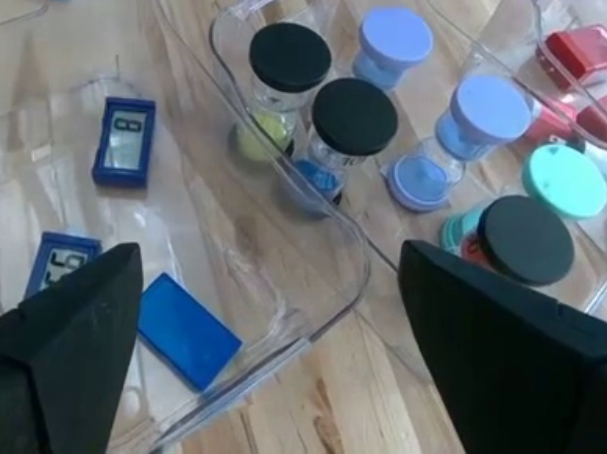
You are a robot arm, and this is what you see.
Checking: how far is the teal cap seen at (x=564, y=181) from my camera right now, in centimetres?

around 26.6 cm

What width must the gripper clear to close on the teal cap seen at (x=564, y=181), in centimetres?

around 4.5 cm

